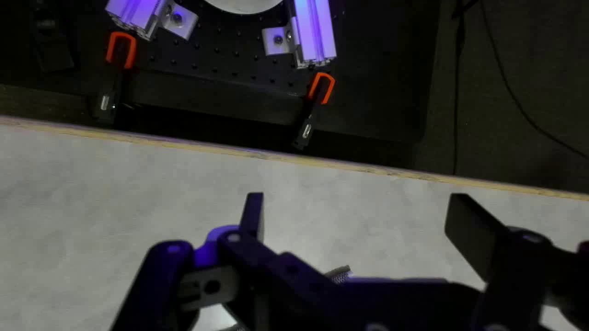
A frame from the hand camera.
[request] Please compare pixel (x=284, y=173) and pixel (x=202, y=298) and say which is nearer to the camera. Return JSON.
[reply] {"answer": "pixel (x=202, y=298)"}
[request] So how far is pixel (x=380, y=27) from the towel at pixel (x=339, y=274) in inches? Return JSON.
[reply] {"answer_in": 14.2}
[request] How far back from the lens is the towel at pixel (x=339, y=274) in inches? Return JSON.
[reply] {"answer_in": 18.6}
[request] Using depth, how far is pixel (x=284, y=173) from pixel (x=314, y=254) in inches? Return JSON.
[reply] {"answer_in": 4.8}
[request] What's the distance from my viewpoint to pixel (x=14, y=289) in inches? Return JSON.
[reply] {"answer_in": 15.3}
